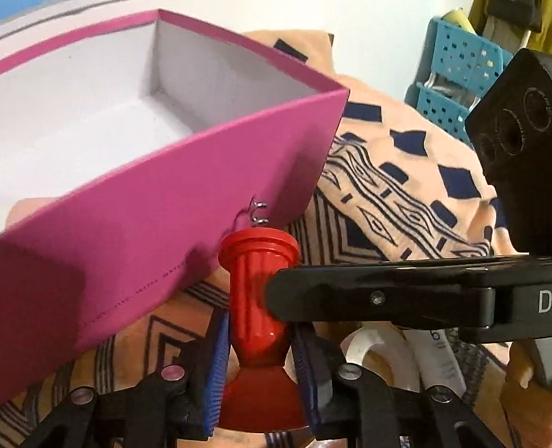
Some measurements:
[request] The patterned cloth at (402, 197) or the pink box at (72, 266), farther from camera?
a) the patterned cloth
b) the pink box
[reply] a)
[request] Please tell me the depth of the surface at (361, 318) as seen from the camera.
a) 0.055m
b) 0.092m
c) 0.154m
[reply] b)
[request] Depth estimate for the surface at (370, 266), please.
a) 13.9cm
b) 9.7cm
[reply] b)
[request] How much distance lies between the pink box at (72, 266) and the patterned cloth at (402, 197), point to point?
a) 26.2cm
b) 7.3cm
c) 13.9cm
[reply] a)
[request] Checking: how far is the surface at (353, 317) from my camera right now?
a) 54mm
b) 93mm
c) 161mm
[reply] b)
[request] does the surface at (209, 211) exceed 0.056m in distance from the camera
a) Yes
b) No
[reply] a)
